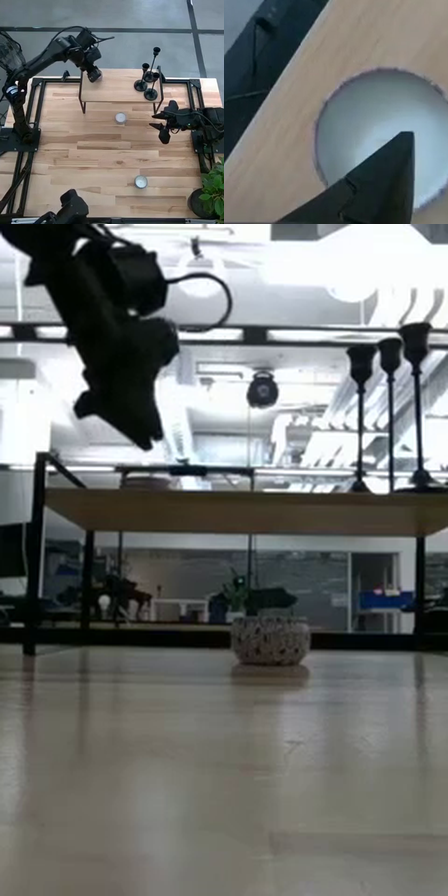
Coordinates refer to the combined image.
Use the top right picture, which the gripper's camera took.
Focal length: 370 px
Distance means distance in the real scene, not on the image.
Can you measure the spot at (419, 9) to the spot at (265, 49)?
About 20.4 inches
Tell me how far into the scene the spot at (379, 185) sits, measured from the camera.
About 2.9 inches
Which one is less deep in the scene, the spot at (405, 161) or the spot at (417, 221)?
The spot at (405, 161)
depth from camera for the spot at (294, 199)
About 7.2 inches
is the spot at (265, 49) nearer to camera compared to the spot at (419, 9)
(yes/no)
No
Depth of the spot at (272, 157) from the viewer?
About 7.3 inches
